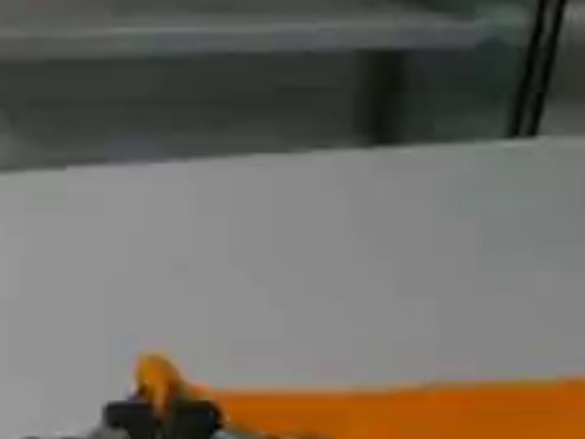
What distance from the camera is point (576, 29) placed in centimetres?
155.9

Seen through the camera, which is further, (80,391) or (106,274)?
(106,274)

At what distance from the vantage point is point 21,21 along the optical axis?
124.4cm

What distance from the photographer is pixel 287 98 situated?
5.793ft

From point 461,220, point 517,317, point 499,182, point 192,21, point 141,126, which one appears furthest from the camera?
point 141,126

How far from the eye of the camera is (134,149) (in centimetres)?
166.7

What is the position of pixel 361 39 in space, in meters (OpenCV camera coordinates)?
(0.104, -0.293, 1.419)

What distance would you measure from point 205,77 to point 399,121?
1.332 feet

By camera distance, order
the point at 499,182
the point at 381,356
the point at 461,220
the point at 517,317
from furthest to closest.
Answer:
the point at 499,182
the point at 461,220
the point at 517,317
the point at 381,356

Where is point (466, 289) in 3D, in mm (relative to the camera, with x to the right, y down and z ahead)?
(87, 36, 470)

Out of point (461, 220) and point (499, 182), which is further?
point (499, 182)

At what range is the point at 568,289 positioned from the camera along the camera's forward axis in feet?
1.592

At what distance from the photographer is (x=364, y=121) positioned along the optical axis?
1.862 metres

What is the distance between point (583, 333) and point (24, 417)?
0.272 metres

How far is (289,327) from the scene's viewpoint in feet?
1.349

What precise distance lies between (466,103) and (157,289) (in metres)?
1.254

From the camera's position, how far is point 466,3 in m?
1.573

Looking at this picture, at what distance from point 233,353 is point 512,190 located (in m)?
0.296

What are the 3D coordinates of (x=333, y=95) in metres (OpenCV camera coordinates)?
(0.076, -0.259, 1.810)

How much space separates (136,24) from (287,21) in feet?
0.820

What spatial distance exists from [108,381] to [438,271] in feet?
0.682

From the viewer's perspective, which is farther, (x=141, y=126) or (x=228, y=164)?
(x=141, y=126)

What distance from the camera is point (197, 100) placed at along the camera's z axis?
5.523ft
